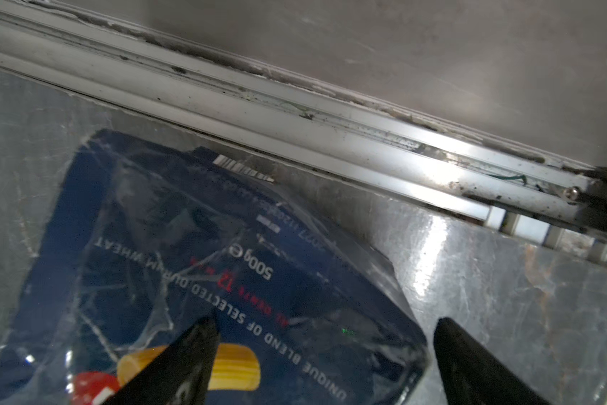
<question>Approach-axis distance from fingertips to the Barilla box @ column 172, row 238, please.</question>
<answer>1.1 centimeters</answer>
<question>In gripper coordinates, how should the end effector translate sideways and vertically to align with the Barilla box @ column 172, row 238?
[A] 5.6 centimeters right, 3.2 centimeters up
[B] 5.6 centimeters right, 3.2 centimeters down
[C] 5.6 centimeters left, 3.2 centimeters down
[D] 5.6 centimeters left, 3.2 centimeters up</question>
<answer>[D] 5.6 centimeters left, 3.2 centimeters up</answer>
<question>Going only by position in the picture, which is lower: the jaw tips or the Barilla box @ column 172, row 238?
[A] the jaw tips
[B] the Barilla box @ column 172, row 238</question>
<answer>[A] the jaw tips</answer>
